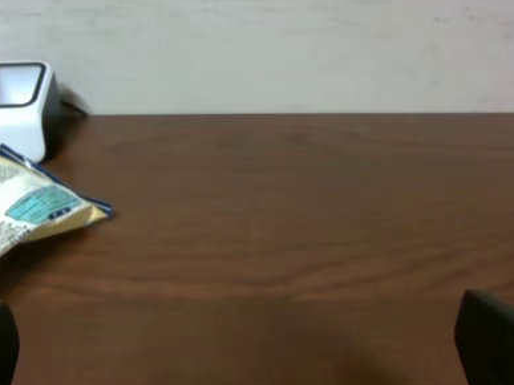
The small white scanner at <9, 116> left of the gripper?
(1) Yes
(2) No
1
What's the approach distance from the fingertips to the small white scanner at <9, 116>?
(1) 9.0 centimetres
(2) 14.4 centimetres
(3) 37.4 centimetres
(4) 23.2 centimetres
3
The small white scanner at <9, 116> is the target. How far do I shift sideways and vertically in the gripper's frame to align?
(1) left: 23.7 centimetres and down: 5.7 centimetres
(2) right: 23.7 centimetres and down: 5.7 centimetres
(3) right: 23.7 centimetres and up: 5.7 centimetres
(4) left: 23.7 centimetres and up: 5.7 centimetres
1
